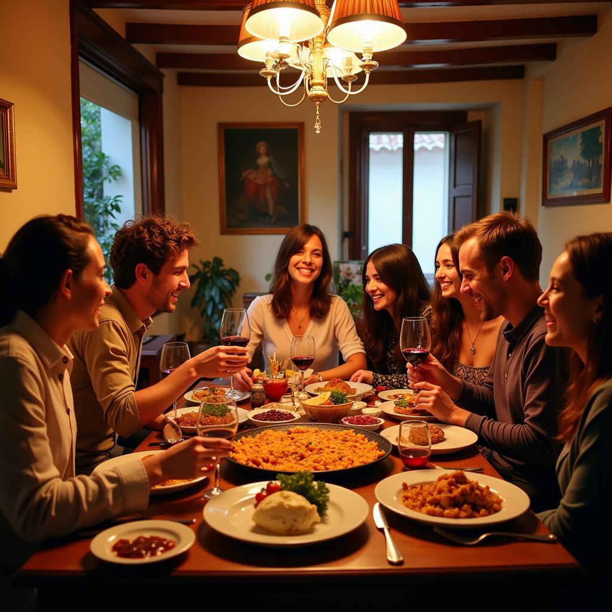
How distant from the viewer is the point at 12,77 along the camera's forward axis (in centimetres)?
289

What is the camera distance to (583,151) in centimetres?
482

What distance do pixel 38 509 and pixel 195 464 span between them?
0.30 meters

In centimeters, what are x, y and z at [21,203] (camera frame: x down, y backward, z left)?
(-50, -297, 139)

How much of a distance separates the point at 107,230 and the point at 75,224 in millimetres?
3653

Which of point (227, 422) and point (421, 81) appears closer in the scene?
point (227, 422)

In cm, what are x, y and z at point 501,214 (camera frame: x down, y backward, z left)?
(-30, -196, -63)

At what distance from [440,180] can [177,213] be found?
310 cm

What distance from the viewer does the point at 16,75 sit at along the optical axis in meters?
2.92

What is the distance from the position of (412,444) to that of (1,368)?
92cm

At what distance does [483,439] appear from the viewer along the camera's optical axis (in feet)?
5.77

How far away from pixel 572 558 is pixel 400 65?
511 centimetres

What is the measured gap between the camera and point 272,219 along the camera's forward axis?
253 inches

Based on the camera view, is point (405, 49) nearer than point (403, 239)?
Yes

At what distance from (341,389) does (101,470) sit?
966 mm

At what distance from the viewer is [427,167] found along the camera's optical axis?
7.11 metres

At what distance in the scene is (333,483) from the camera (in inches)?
55.8

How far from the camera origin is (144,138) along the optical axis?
5387 millimetres

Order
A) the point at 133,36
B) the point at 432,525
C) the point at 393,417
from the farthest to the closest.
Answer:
the point at 133,36 > the point at 393,417 > the point at 432,525

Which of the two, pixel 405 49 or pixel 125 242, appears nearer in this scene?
pixel 125 242

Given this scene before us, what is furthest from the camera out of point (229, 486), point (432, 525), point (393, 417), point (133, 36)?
point (133, 36)

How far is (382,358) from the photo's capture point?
117 inches

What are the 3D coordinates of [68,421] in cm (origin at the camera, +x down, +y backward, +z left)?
(27, -142, 56)
